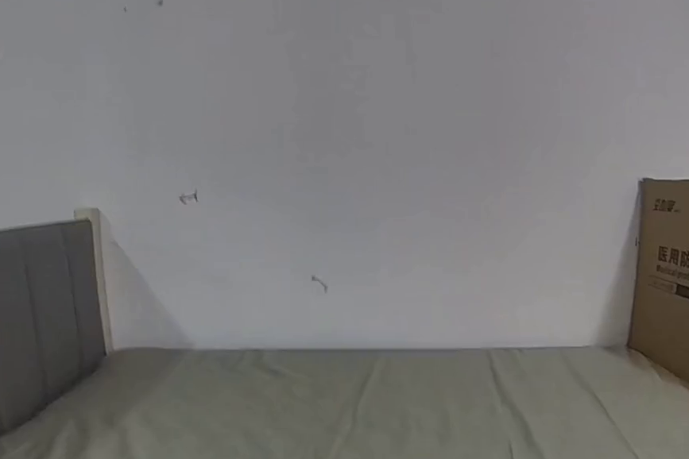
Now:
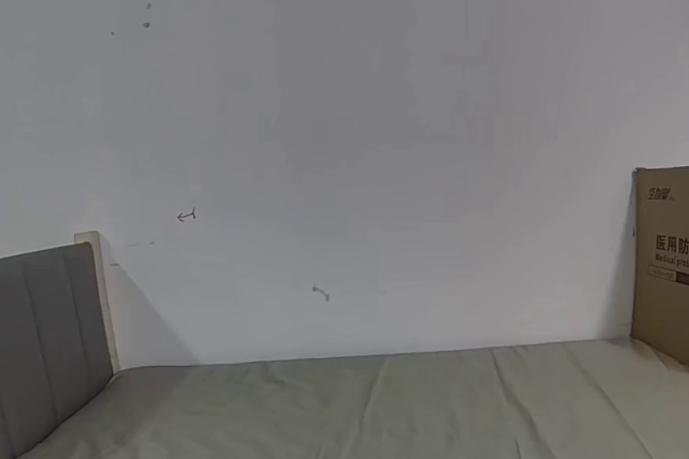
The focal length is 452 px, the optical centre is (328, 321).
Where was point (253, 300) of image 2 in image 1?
[251, 287]
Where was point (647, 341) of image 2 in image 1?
[643, 352]
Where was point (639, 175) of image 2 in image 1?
[645, 185]
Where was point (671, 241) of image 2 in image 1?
[673, 253]
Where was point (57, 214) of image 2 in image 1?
[58, 190]
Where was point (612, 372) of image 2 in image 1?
[607, 381]
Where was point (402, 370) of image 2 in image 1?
[397, 366]
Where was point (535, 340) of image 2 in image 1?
[531, 343]
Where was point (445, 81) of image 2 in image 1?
[456, 79]
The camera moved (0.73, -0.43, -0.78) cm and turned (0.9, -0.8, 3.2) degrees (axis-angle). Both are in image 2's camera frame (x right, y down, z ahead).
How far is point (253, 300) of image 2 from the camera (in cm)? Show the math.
In image 1: (251, 287)
Lens distortion: small
With the camera's turn undone = (251, 287) rotated by (-0.9, 0.8, -3.2) degrees = (256, 298)
Parallax in x = 256 − 253 = 3 px, too small to triangulate
Depth by eye ≈ 116.7 cm
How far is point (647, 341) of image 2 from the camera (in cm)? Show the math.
In image 1: (643, 352)
Lens distortion: too large to triangulate
Depth by eye ≈ 109.9 cm
